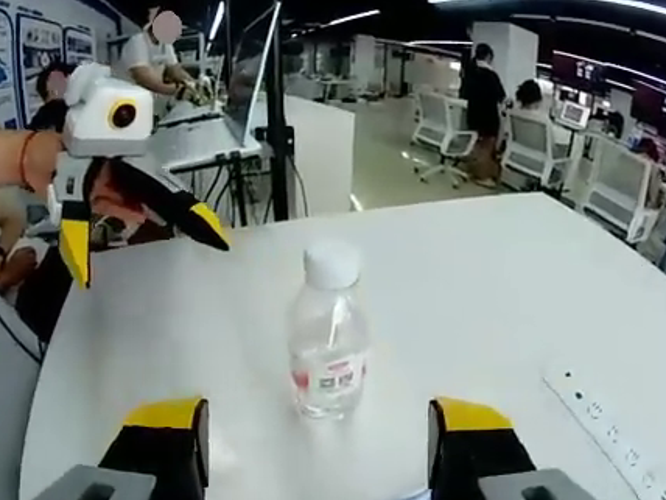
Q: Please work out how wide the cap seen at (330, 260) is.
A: 3.2 centimetres
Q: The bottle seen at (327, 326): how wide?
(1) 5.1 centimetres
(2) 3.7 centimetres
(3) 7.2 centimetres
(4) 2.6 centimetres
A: (1)
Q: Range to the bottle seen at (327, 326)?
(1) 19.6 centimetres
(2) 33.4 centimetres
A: (1)
